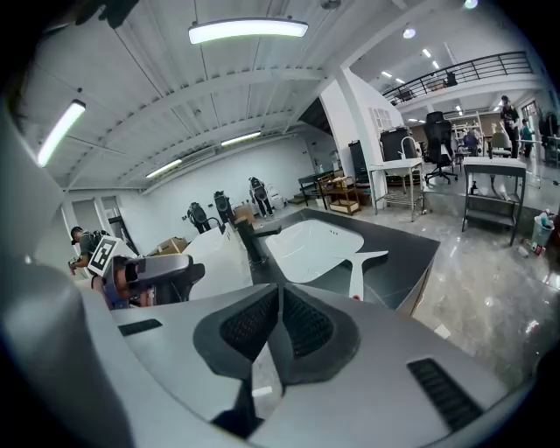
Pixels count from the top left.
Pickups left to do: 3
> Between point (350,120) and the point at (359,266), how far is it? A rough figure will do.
Approximately 3.5 metres
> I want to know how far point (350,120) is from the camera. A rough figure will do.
Approximately 2.4 metres
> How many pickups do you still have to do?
3 pickups
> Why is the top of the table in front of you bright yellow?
The tabletop isn't yellow; it's dark grey or black.
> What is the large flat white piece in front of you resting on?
The dark tabletop
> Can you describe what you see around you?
I'm in a large, bright indoor space with a white ceiling, strip lights and a shiny grey floor. In front of my dark gripper is a dark table with a flat white piece on it, and several black office chairs stand further back. There's a raised area with a railing at the upper right, and a few people are in the background.
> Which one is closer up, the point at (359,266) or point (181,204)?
The point at (359,266)
